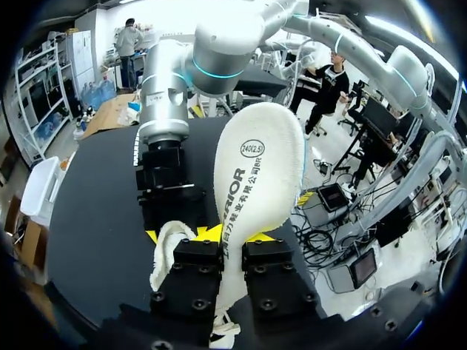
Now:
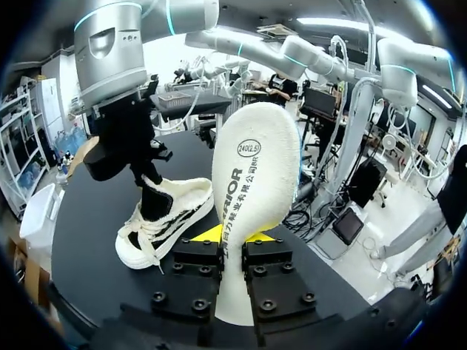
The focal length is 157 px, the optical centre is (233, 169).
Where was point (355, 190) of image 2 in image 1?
[382, 227]
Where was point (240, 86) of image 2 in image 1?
[296, 69]
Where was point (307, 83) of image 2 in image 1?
[362, 85]
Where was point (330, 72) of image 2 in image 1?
[421, 107]
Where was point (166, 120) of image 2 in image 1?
[205, 90]
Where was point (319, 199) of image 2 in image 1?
[348, 227]
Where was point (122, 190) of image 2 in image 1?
[125, 205]
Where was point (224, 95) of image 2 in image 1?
[277, 74]
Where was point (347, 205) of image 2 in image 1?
[371, 243]
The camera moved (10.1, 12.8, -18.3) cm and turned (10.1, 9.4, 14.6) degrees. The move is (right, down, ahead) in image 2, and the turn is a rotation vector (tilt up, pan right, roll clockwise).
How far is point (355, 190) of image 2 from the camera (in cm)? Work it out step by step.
Same point in image 1: (382, 227)
Lens distortion: too large to triangulate
Depth ≈ 102.7 cm
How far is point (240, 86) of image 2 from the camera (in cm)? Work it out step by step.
Same point in image 1: (296, 69)
Lens distortion: too large to triangulate
Depth ≈ 174.8 cm
